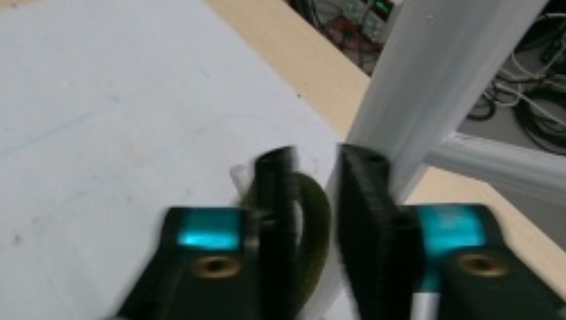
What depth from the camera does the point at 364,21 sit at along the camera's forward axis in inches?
55.70

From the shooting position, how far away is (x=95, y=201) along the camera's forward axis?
0.289m

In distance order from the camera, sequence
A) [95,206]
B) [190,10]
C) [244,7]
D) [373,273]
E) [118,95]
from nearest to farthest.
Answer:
[373,273], [95,206], [118,95], [190,10], [244,7]

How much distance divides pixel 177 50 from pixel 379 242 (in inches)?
13.00

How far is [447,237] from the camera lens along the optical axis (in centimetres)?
7.6

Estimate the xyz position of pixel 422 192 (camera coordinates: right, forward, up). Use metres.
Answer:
(0.094, 0.335, -0.022)

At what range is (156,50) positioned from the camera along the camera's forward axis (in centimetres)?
37.3

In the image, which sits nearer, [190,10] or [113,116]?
[113,116]

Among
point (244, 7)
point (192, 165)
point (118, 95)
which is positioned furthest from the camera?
point (244, 7)

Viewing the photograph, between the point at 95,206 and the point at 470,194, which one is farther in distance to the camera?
the point at 470,194

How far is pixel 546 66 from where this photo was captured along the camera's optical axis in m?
1.498

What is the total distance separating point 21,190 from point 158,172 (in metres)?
0.081

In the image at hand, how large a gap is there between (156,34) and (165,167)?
0.423 ft

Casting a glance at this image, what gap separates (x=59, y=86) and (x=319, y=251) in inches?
11.34

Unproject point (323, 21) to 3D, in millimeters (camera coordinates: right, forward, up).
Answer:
(120, 1484, 415)

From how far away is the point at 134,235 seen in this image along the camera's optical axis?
28.1 centimetres

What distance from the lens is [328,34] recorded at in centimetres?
144.6

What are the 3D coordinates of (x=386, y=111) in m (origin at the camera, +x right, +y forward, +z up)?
(0.018, 0.086, 0.008)

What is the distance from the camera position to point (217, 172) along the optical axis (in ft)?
1.036

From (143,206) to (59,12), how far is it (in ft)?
0.632

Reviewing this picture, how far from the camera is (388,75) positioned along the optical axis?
0.309ft

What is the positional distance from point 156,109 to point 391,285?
287mm

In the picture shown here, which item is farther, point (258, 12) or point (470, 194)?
point (258, 12)
